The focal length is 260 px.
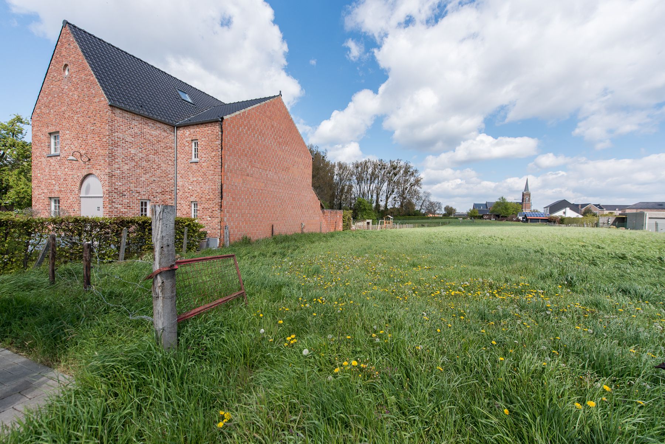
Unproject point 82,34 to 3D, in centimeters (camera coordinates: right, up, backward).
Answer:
(-1372, 1028, -1400)

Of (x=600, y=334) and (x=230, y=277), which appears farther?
(x=230, y=277)

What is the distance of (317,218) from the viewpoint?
76.2 ft

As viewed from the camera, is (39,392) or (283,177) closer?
(39,392)

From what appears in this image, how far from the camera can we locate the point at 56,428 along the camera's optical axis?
1868 millimetres

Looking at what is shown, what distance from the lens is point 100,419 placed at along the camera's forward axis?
196cm

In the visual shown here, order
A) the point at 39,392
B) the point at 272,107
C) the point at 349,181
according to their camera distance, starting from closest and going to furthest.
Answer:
the point at 39,392, the point at 272,107, the point at 349,181

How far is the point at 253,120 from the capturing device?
1495 cm

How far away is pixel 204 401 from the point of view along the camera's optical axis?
2.19 metres

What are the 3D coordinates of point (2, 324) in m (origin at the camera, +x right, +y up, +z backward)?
(-4.68, -1.46, -3.62)

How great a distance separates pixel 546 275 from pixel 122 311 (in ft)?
29.8

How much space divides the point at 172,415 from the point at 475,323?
138 inches

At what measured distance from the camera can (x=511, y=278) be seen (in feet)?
20.1

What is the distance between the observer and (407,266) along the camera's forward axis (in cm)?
787

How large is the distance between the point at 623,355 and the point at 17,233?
11.3 meters

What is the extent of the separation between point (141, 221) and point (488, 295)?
11103 mm

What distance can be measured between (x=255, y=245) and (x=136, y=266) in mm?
6611

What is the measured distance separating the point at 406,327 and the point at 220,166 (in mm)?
12729

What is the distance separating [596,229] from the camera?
30016 mm

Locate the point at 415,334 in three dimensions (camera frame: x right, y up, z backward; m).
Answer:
(0.94, -1.29, -2.92)

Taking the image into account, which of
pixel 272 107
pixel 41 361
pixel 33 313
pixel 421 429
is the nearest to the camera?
pixel 421 429

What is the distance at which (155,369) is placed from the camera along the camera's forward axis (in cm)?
241
